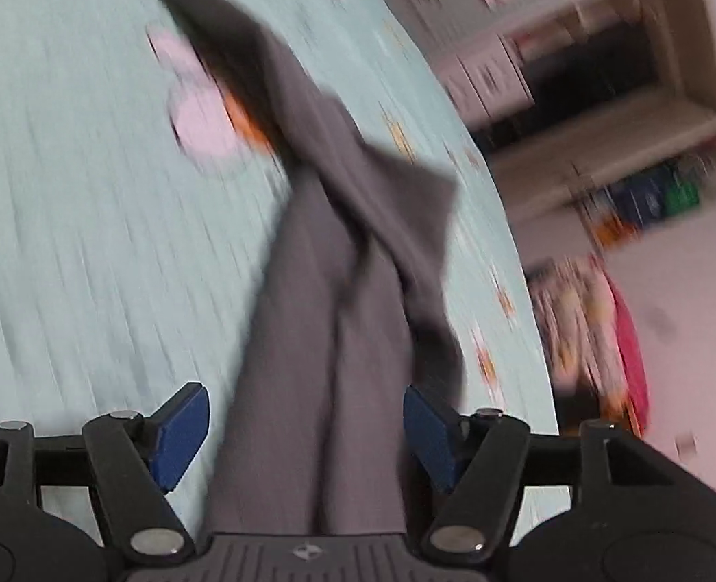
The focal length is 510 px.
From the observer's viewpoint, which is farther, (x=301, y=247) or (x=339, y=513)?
(x=301, y=247)

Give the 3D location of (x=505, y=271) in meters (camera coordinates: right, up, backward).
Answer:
(0.373, 0.046, -1.254)

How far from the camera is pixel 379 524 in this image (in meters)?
0.28

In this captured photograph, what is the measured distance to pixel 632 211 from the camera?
110.72 inches

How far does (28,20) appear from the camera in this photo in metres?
0.19

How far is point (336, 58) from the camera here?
0.64 meters

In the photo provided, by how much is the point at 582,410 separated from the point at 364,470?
167.4cm

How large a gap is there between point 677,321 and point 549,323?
3.148 ft

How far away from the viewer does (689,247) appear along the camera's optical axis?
2.44 metres

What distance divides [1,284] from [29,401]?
43mm

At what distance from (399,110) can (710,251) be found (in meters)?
2.40

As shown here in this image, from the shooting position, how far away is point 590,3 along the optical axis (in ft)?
7.73

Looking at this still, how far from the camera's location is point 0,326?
0.475 feet

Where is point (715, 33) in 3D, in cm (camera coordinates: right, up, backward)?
(202.0, 136.4, -204.5)

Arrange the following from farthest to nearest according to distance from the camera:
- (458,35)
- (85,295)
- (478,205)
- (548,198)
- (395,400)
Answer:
(548,198), (458,35), (478,205), (395,400), (85,295)

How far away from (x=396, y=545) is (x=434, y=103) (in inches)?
50.16

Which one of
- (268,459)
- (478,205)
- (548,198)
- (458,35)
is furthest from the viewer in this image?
(548,198)

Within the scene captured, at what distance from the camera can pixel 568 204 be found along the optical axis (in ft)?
10.21

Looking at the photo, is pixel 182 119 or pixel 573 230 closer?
pixel 182 119

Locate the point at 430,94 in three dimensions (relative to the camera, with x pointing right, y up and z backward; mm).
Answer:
(194, 501, -1249)

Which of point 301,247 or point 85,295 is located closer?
point 85,295

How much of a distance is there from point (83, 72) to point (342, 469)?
0.820 feet

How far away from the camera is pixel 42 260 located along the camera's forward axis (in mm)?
170
